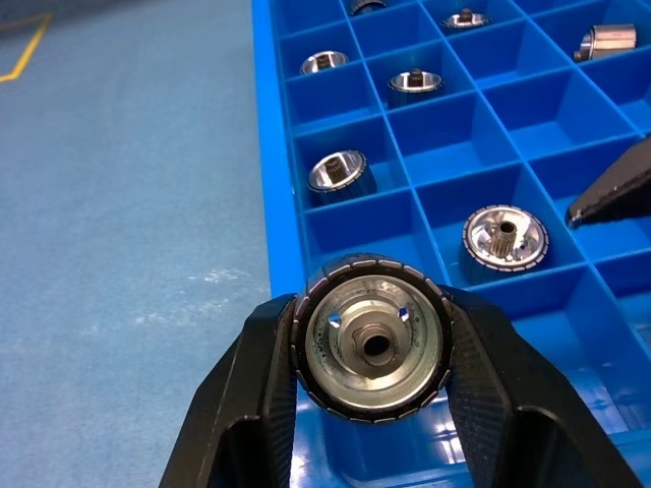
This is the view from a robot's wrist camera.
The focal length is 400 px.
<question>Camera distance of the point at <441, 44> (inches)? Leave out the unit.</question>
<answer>9.6</answer>
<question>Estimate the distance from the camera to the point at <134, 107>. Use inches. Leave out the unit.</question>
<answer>13.5</answer>
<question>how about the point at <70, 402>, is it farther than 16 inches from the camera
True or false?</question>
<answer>false</answer>
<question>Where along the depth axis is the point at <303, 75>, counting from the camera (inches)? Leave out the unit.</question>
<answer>9.9</answer>
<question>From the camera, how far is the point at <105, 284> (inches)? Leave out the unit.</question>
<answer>9.5</answer>
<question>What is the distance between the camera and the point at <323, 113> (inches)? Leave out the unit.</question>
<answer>10.6</answer>
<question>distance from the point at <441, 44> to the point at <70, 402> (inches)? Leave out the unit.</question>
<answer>11.5</answer>
